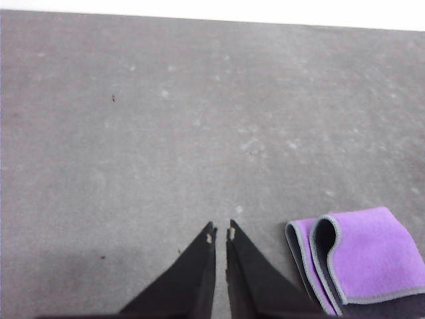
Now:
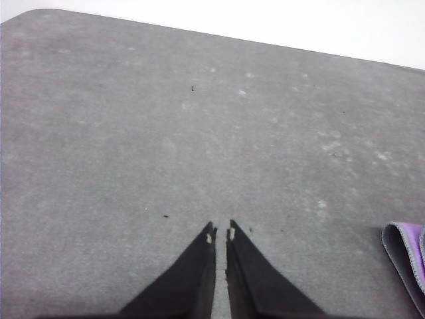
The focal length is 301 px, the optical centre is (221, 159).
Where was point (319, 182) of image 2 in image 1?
[237, 187]
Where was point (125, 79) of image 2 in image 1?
[41, 100]
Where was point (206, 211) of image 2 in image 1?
[139, 243]
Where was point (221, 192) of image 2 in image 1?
[151, 219]
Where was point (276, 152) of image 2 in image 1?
[200, 162]
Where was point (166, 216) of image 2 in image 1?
[103, 258]
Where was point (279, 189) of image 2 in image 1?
[203, 203]
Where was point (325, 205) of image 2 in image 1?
[241, 209]
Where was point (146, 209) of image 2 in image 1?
[84, 254]
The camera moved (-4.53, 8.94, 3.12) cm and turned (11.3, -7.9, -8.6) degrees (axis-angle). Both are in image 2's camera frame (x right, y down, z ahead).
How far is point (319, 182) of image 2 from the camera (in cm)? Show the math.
Same point in image 1: (237, 187)
Lens distortion: small
With the camera's turn undone = (237, 187) rotated by (-11.3, 7.9, 8.6) degrees = (271, 255)
Disparity in y = 255 − 182 = 73 px
Pixels from centre = 255 − 159 = 96 px
Depth = (focal length × move down − pixels from centre × move ahead) / disparity = (301 × 8.94 − 96 × 3.12) / 73 = (2690.94 − 299.52) / 73 = 2391.42 / 73 = 32.8 cm
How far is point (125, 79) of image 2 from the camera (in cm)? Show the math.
Same point in image 1: (41, 100)
Lens distortion: small
With the camera's turn undone = (41, 100) rotated by (-11.3, 7.9, 8.6) degrees = (102, 141)
Disparity in y = 141 − 79 = 62 px
Pixels from centre = 141 − 159 = -18 px
Depth = (focal length × move down − pixels from centre × move ahead) / disparity = (301 × 8.94 − (-18) × 3.12) / 62 = (2690.94 − (-56.16)) / 62 = 2747.1 / 62 = 44.3 cm
